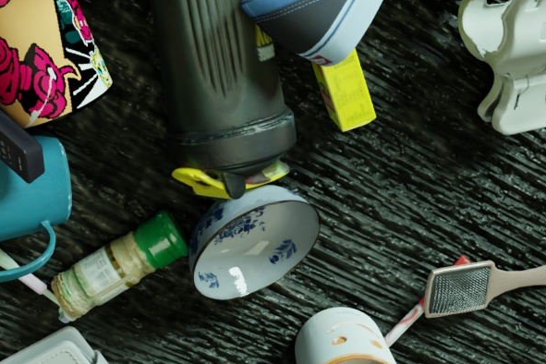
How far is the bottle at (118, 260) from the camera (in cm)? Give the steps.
Opposite edges: (57, 302), (179, 230)
Physical span ≈ 11.3 cm
Span in pixels = √((179 - 57)² + (302 - 230)²) = 142 px
Focal length ≈ 850 px
Distance = focal length · physical span / span in pixels = 850 · 11.3 / 142 = 67.6 cm
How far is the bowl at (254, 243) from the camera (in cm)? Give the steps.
Opposite edges: (189, 243), (315, 242)
Physical span ≈ 10.0 cm
Span in pixels = √((315 - 189)² + (243 - 242)²) = 126 px
Distance = focal length · physical span / span in pixels = 850 · 10.0 / 126 = 67.5 cm
